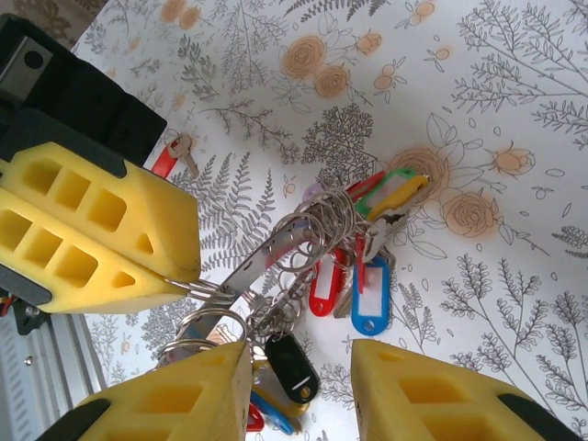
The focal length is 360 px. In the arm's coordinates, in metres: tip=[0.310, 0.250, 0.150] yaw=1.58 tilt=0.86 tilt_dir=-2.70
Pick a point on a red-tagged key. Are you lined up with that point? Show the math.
Red-tagged key: pixel (327, 284)
Spot straight below the gripper: (403, 344)
Error right in the picture ≈ -0.044 m
Error up in the picture ≈ 0.038 m
Picture right, in the arm's axes = (cos(yaw), sin(yaw)) = (cos(1.58), sin(1.58)) = (-0.009, 1.000)
Picture up, in the arm's axes = (-sin(yaw), cos(yaw)) = (-1.000, -0.009)
Move = error right × picture right + error up × picture up = -0.044 × (-0.009, 1.000) + 0.038 × (-1.000, -0.009) = (-0.038, -0.044) m
New position = tip + move = (0.310, 0.250) + (-0.038, -0.044) = (0.272, 0.206) m
Length of the move = √((-0.038)² + (-0.044)²) = 0.058 m
Lined up (within 0.02 m)? 0.058 ≥ 0.02, so no
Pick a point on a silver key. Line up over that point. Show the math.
Silver key: pixel (180, 147)
Spot straight below the gripper: (403, 344)
Error right in the picture ≈ -0.188 m
Error up in the picture ≈ 0.181 m
Picture right, in the arm's axes = (cos(yaw), sin(yaw)) = (cos(1.58), sin(1.58)) = (-0.009, 1.000)
Picture up, in the arm's axes = (-sin(yaw), cos(yaw)) = (-1.000, -0.009)
Move = error right × picture right + error up × picture up = -0.188 × (-0.009, 1.000) + 0.181 × (-1.000, -0.009) = (-0.179, -0.190) m
New position = tip + move = (0.310, 0.250) + (-0.179, -0.190) = (0.131, 0.060) m
Length of the move = √((-0.179)² + (-0.190)²) = 0.261 m
Lined up already (within 0.02 m)? 0.261 ≥ 0.02, so no
